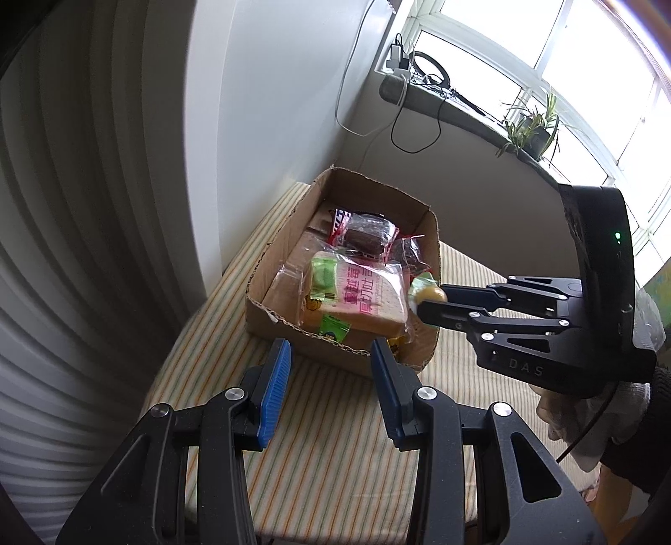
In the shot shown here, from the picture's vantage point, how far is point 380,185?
0.36 meters

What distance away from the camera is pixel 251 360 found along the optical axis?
222 mm

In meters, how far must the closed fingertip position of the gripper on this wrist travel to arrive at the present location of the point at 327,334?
0.10

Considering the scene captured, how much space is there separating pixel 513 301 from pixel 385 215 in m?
0.26

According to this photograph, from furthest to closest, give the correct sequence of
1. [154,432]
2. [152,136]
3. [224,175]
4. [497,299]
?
1. [224,175]
2. [497,299]
3. [152,136]
4. [154,432]

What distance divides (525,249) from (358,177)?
0.76m

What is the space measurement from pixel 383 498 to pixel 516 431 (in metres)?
0.19

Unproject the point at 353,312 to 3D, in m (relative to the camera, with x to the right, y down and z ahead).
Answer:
(0.021, 0.030, 0.237)

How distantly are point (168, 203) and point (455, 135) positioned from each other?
2.350 ft

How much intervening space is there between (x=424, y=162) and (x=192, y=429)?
2.570 feet

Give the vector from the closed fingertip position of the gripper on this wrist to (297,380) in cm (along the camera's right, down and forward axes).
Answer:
(-3.0, 5.7, 9.2)

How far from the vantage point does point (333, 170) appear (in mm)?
350

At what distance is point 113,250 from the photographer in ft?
0.70

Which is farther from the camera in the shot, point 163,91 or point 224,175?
point 224,175

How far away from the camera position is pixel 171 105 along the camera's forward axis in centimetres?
9.8

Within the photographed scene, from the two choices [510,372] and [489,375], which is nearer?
[510,372]

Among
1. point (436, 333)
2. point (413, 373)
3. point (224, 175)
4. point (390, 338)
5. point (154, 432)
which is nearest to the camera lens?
point (154, 432)

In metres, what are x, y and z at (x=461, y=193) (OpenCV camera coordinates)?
(0.402, -0.266, 0.691)

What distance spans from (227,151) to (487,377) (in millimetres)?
387

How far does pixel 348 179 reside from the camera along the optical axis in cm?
36.0

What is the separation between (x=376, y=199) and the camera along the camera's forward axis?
1.218 feet

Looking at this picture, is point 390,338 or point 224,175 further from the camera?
point 390,338

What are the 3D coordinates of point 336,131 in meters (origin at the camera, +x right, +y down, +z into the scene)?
(0.013, -0.345, 0.529)

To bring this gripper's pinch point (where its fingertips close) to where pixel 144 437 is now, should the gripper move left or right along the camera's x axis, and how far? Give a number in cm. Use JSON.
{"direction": "left", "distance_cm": 5.6}

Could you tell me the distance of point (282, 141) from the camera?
0.28 meters

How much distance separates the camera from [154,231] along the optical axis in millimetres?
188

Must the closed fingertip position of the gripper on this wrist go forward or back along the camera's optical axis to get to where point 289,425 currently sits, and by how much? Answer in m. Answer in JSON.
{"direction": "forward", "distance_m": 0.065}
